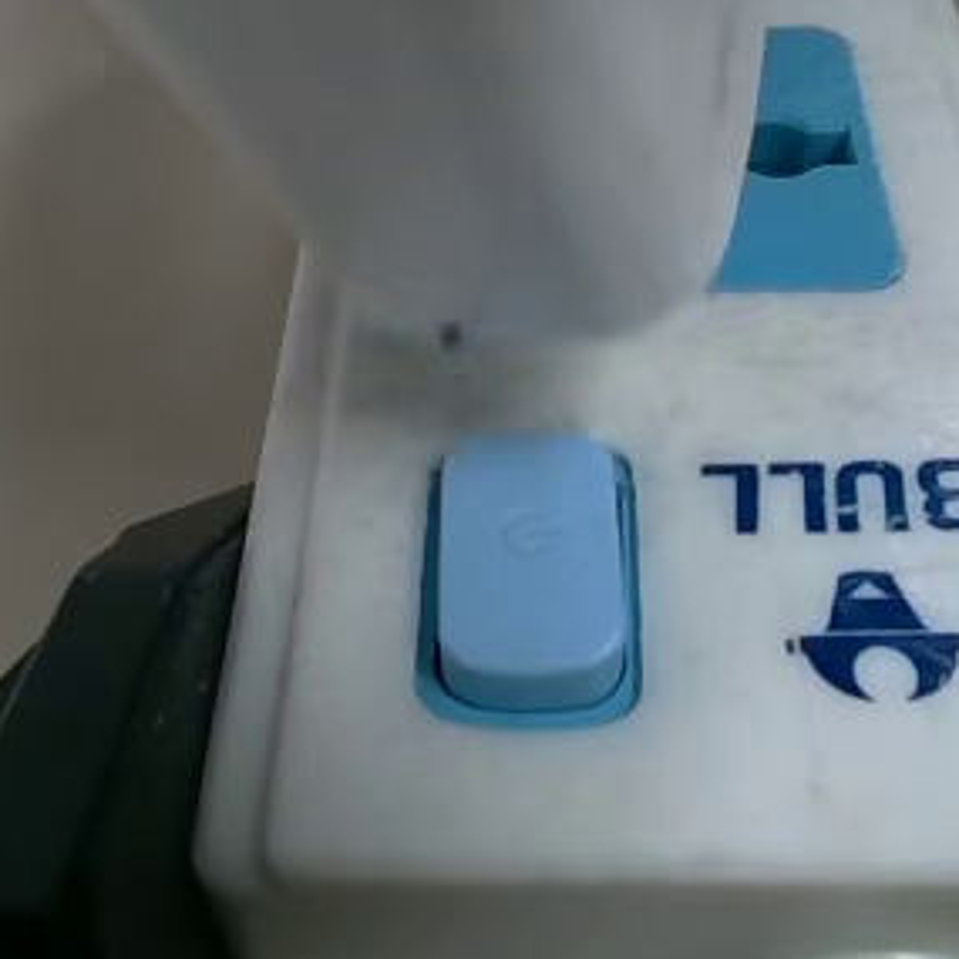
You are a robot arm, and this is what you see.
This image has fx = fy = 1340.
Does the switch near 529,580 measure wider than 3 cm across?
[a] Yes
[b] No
[b] No
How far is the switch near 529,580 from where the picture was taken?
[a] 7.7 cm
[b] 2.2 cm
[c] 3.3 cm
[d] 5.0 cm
[a] 7.7 cm
